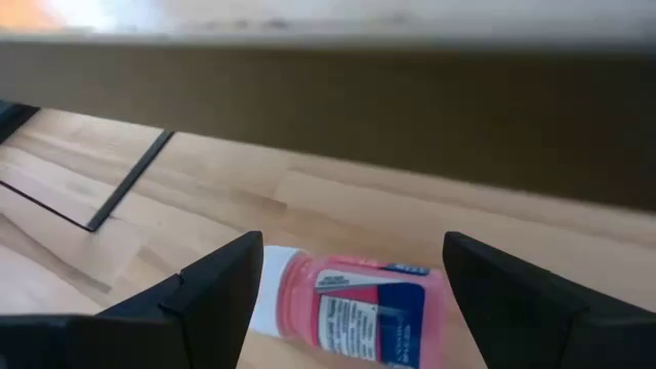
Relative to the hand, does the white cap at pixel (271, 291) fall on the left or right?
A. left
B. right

A. left

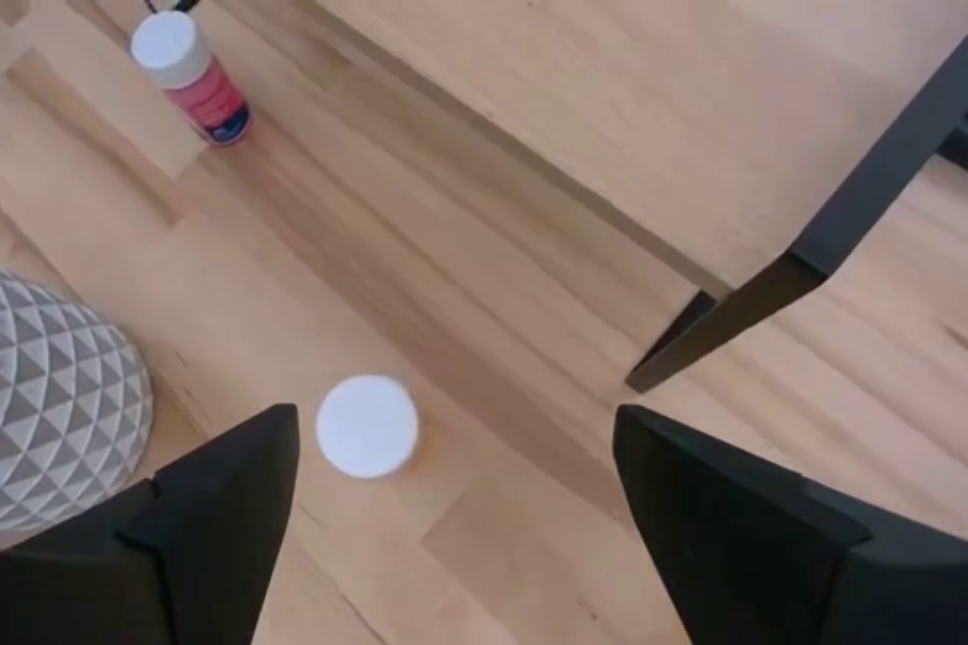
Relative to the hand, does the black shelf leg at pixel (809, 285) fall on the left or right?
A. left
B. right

B. right

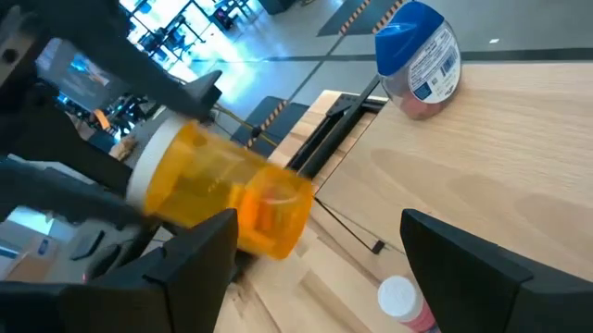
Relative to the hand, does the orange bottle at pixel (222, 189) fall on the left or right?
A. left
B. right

A. left

